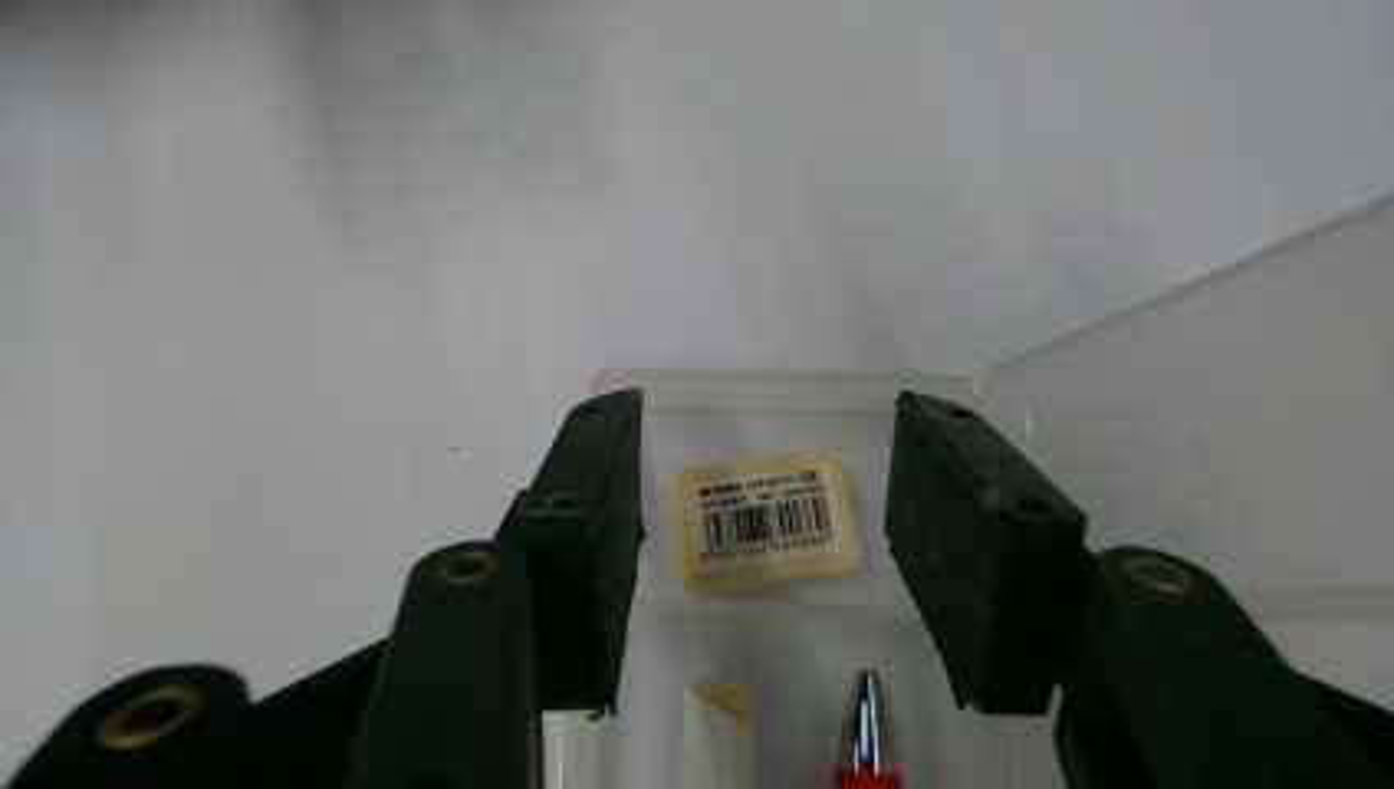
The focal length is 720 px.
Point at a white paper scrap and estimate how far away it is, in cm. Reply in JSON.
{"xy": [718, 724], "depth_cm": 12.1}
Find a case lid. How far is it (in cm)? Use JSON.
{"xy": [1201, 445], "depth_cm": 12.9}
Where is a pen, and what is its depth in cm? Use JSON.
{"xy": [859, 724], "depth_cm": 12.4}
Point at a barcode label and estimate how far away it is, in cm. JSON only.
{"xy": [767, 521], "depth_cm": 12.9}
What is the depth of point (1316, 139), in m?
0.166
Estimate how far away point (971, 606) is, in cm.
7.4
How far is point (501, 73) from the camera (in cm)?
18.4
